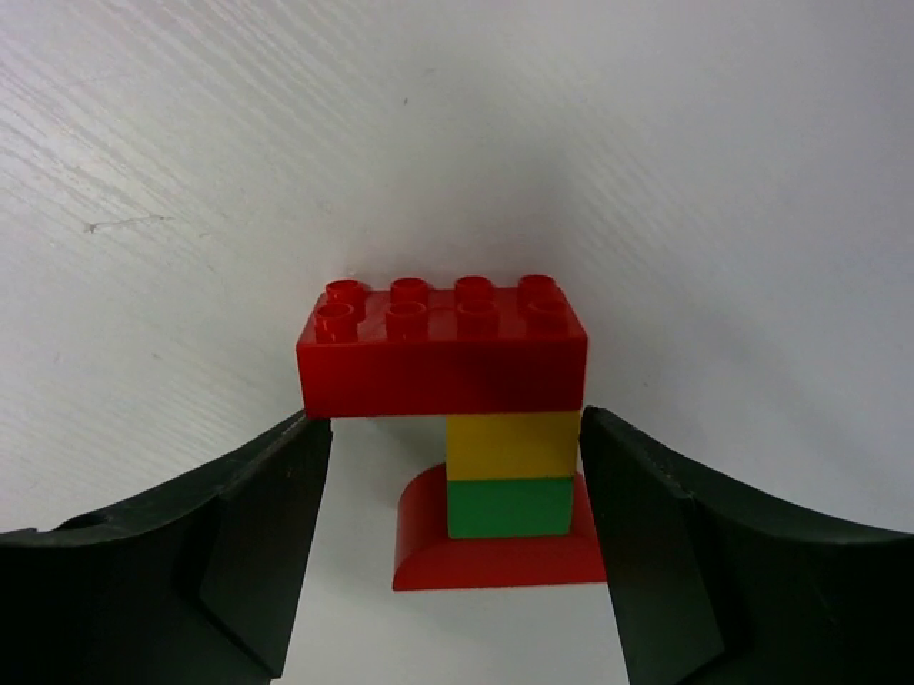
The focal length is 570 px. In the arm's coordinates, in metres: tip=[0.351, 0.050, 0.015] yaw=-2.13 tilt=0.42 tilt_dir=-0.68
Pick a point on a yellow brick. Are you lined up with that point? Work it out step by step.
Yellow brick: pixel (490, 445)
Where the gripper would land: (452, 418)
Error right in the picture: about 0.009 m
Error up in the picture: about 0.003 m
Picture right, in the arm's axes = (cos(yaw), sin(yaw)) = (cos(-2.13), sin(-2.13)) = (-0.531, -0.848)
Picture up, in the arm's axes = (-sin(yaw), cos(yaw)) = (0.848, -0.531)
Move = error right * picture right + error up * picture up = 0.009 * (-0.531, -0.848) + 0.003 * (0.848, -0.531) = (-0.002, -0.009) m
New position = tip + move = (0.351, 0.050) + (-0.002, -0.009) = (0.349, 0.041) m
Distance to move = sqrt((-0.002)^2 + (-0.009)^2) = 0.009 m
Lined up (within 0.02 m)? 0.009 < 0.02, so yes
